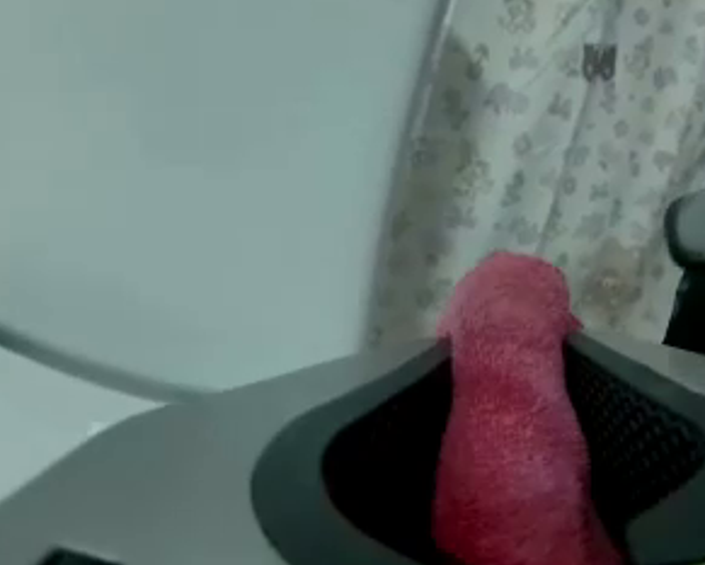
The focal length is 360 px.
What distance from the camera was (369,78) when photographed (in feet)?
0.495

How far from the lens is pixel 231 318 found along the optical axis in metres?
0.223

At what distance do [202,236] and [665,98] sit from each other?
577mm

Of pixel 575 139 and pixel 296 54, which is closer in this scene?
pixel 296 54

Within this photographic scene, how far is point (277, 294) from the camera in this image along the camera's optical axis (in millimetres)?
214

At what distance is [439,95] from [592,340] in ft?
1.109

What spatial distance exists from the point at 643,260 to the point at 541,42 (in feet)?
1.362

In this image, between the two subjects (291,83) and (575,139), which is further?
(575,139)

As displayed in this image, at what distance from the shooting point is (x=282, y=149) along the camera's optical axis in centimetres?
17.1

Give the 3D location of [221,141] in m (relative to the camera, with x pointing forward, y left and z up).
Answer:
(0.171, 0.063, 0.059)

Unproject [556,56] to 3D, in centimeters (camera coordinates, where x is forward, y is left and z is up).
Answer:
(31.4, -21.8, 25.1)

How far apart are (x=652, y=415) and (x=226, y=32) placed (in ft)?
0.645

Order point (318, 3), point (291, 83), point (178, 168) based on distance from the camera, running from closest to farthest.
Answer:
point (318, 3) < point (291, 83) < point (178, 168)

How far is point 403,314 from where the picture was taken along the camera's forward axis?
1.585ft

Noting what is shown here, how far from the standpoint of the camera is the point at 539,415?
0.083 meters

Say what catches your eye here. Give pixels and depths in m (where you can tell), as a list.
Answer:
- cloth (517,464): 0.081 m
- tank (148,137)

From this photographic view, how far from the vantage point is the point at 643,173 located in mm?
409

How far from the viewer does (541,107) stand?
34.8cm
